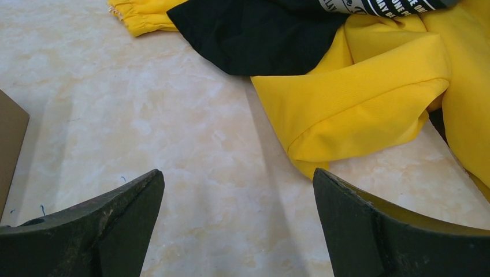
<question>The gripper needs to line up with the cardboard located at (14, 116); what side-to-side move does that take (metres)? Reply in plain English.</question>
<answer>That's 0.218 meters left.</answer>
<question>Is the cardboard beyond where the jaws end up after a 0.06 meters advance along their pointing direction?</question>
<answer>Yes</answer>
